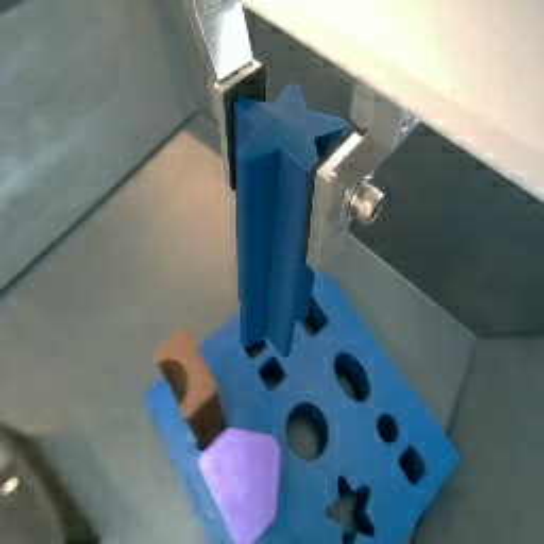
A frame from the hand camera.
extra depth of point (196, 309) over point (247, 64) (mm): 302
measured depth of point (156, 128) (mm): 535
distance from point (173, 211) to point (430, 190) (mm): 348
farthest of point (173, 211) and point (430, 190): point (173, 211)
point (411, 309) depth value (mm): 444
